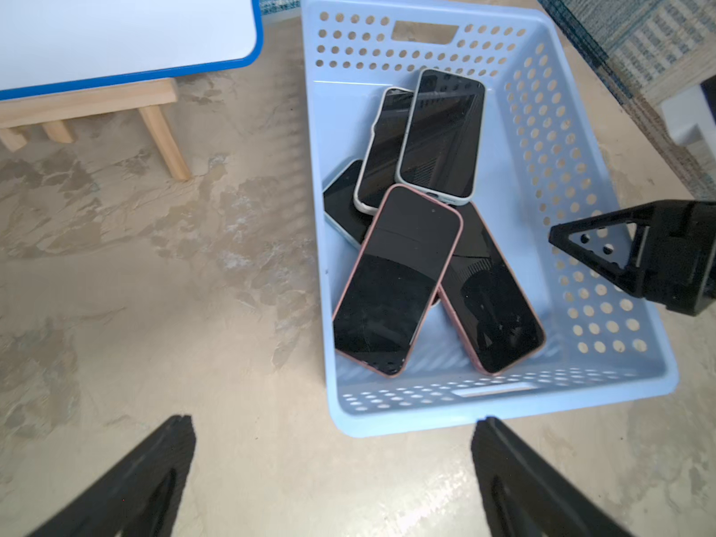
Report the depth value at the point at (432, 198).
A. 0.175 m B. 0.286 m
B
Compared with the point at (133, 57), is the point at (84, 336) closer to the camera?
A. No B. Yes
A
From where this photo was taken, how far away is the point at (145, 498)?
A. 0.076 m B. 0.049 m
A
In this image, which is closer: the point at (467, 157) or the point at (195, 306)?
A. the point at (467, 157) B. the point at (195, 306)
B
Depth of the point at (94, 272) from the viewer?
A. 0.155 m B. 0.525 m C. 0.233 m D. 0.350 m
C
